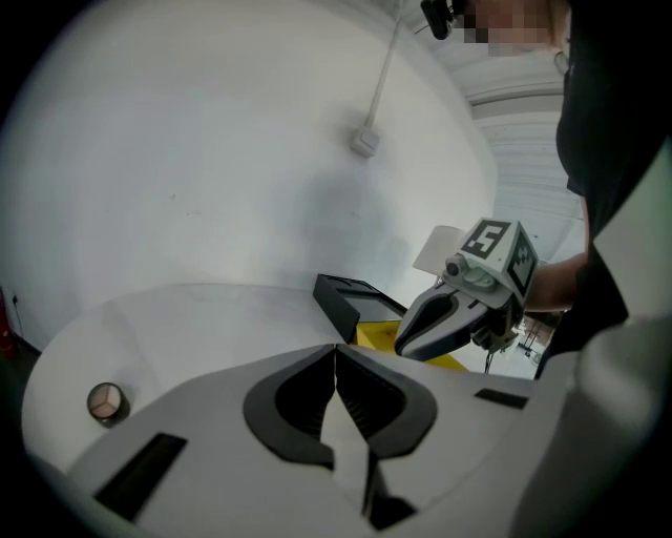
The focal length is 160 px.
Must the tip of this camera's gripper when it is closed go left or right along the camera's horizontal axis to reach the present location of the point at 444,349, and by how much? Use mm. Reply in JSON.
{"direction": "right", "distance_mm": 106}

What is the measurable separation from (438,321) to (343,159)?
56.5 cm

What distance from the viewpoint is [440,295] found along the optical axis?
0.574 feet

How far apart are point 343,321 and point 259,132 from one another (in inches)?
22.57

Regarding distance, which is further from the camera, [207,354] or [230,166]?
[230,166]

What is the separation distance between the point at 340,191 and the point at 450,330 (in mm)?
522

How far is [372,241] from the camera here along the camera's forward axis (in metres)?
0.642

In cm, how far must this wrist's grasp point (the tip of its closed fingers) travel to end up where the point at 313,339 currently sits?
23.0

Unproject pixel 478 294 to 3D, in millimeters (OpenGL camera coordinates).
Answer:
(155, -29, -133)

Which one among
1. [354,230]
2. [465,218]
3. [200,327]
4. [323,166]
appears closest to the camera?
[200,327]

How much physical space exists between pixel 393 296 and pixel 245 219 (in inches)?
29.84

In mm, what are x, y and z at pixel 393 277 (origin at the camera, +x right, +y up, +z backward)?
(298, -51, -764)

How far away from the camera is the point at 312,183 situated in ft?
1.550

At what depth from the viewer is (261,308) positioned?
1.205ft

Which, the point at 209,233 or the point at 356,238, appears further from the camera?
the point at 356,238

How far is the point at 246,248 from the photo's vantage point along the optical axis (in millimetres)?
439

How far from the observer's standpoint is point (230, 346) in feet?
0.723

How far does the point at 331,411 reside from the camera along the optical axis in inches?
6.56

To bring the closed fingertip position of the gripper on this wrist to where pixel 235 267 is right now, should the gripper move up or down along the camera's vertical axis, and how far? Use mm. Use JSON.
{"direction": "up", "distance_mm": 55}

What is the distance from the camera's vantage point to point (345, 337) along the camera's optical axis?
0.333m

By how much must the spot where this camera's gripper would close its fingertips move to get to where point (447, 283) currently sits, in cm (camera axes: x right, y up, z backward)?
(14.3, 3.3, -7.3)

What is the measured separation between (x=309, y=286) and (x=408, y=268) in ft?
1.813

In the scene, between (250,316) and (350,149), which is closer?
(250,316)

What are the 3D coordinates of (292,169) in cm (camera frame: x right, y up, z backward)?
(-12.7, 30.3, -43.3)

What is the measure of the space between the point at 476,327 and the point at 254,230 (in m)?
0.523

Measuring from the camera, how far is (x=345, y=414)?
0.167m

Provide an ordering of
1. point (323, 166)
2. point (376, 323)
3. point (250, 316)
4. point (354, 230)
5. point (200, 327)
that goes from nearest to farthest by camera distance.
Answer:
point (200, 327) < point (250, 316) < point (376, 323) < point (323, 166) < point (354, 230)
